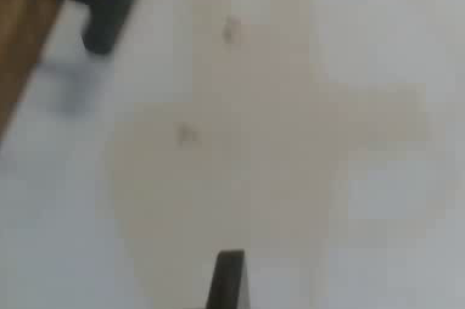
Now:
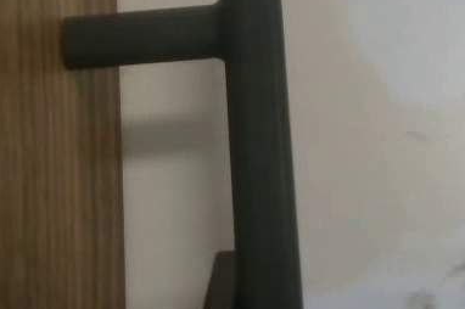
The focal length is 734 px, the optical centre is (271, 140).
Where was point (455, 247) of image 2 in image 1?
out of view
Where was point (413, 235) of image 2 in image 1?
out of view
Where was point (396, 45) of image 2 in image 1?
out of view
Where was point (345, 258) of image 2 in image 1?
out of view
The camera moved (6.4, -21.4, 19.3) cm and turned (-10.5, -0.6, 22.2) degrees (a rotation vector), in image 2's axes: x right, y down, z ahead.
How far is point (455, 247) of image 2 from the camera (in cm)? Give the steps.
In image 1: out of view, so can't triangulate
Depth by eye ≈ 23.3 cm
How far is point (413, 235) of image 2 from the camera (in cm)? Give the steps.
In image 1: out of view, so can't triangulate
Depth by eye ≈ 23.4 cm
